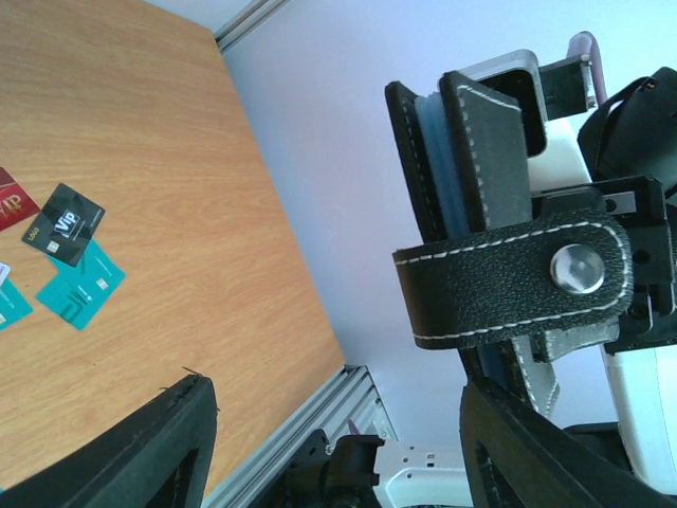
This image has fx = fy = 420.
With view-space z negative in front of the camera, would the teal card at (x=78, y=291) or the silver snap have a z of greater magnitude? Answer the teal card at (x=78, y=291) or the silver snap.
the teal card
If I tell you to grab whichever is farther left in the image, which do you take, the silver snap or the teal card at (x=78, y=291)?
the teal card
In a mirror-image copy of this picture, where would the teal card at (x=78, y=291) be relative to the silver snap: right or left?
right
